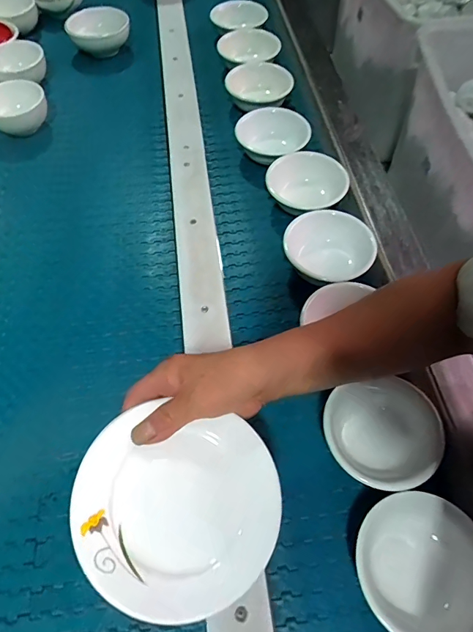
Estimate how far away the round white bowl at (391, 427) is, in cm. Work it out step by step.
Edge pixels: (323, 433), (444, 433)
Real size ~ 12.3 cm
Apparent size = 444 - 323 = 121 px
Focal length ~ 420 px
Depth = focal length * real size / apparent size = 420 * 12.3 / 121 = 42.7 cm
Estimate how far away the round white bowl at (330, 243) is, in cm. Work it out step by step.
Edge pixels: (282, 247), (377, 247)
Real size ~ 12.2 cm
Apparent size = 377 - 282 = 95 px
Depth = focal length * real size / apparent size = 420 * 12.2 / 95 = 53.9 cm
